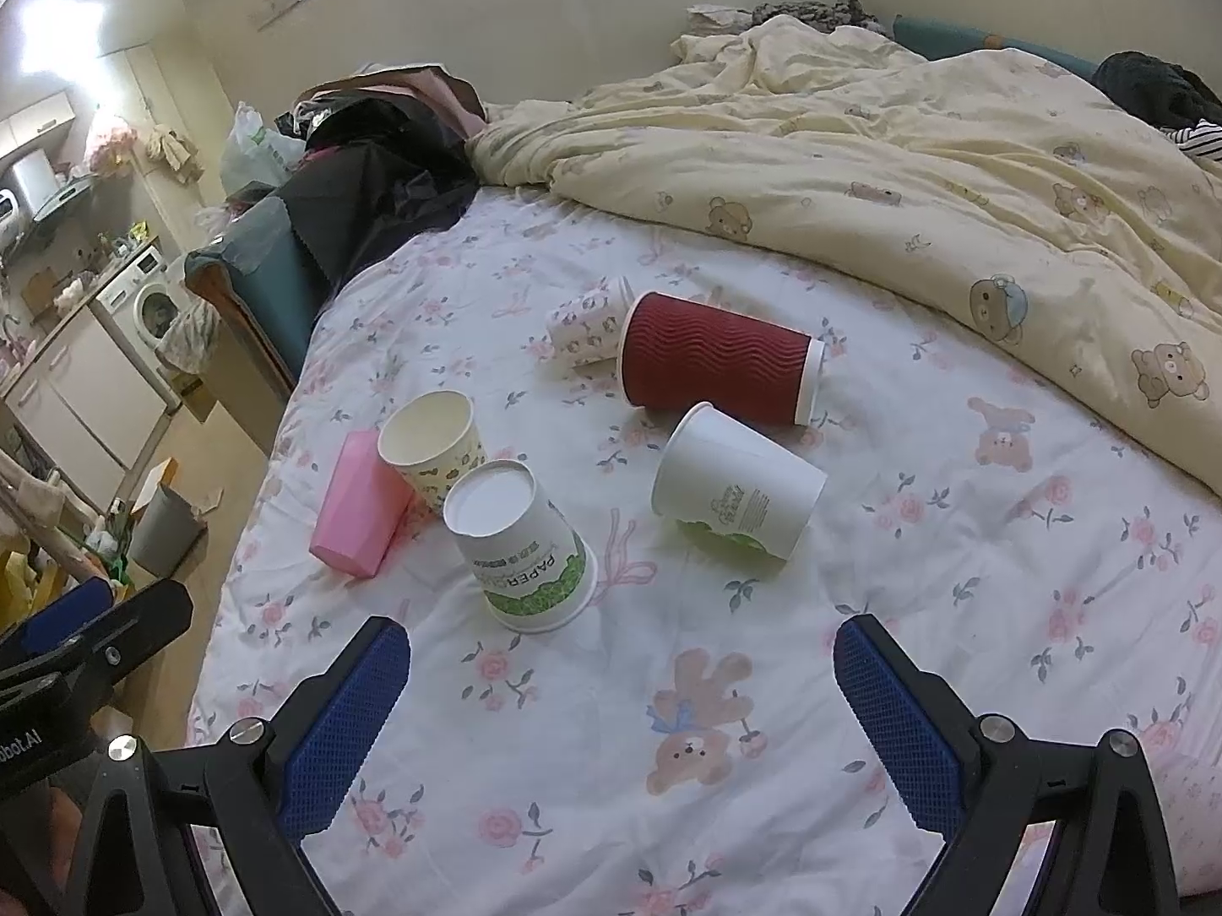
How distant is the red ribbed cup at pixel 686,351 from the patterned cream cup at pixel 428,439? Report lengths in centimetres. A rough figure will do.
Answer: It comes to 18 centimetres.
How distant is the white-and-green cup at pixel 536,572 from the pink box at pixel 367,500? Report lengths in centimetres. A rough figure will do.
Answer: It comes to 15 centimetres.
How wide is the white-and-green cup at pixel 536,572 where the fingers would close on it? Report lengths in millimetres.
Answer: Roughly 56 millimetres.
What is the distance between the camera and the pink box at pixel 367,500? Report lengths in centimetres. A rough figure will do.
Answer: Roughly 33 centimetres from the viewpoint.
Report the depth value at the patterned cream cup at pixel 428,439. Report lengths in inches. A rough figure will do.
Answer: The patterned cream cup at pixel 428,439 sits about 13 inches away.
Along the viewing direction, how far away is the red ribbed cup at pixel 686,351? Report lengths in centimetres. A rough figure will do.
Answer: Around 33 centimetres.
